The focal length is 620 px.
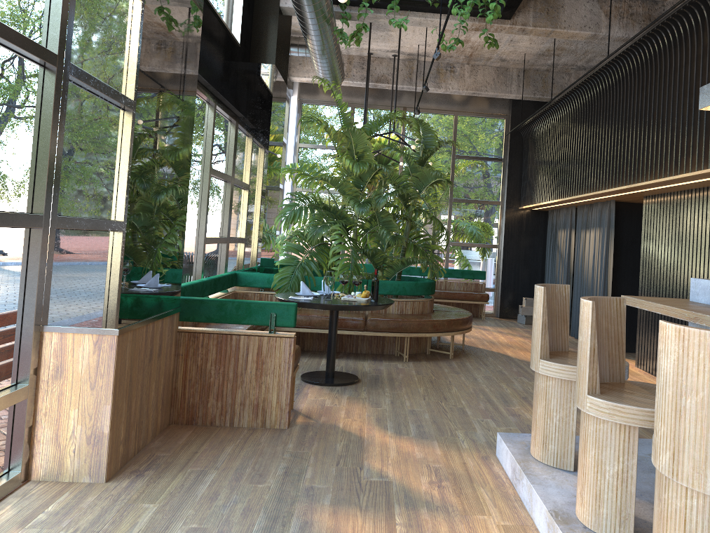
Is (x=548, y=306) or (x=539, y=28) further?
(x=539, y=28)

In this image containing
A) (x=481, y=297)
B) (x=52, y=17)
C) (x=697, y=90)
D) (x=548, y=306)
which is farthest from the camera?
(x=481, y=297)

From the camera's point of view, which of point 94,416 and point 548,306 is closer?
point 94,416

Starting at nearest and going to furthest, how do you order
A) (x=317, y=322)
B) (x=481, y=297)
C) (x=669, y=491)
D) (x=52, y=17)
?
(x=669, y=491)
(x=52, y=17)
(x=317, y=322)
(x=481, y=297)

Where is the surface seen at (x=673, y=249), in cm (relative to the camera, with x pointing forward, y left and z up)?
(635, -338, 17)

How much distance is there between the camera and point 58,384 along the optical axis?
11.1ft

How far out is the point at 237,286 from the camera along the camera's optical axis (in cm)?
725

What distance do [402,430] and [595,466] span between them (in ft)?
6.39

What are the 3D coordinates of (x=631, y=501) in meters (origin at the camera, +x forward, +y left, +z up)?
(2.53, -1.13, -0.96)

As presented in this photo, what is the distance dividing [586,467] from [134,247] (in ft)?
8.28

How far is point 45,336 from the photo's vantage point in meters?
3.37

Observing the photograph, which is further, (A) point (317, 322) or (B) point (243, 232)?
(B) point (243, 232)

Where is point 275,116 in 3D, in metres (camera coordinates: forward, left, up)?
(7.58, 0.96, 1.82)

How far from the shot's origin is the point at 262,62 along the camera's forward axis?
23.7ft

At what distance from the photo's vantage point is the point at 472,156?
37.3 feet

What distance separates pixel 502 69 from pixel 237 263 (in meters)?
6.04

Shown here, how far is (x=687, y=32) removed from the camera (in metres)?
5.19

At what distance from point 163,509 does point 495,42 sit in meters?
5.70

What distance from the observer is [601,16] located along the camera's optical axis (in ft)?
23.3

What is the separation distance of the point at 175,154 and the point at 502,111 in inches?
335

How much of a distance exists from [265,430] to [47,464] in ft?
4.40

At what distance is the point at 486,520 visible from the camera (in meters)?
3.08

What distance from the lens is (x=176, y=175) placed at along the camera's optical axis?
406 cm
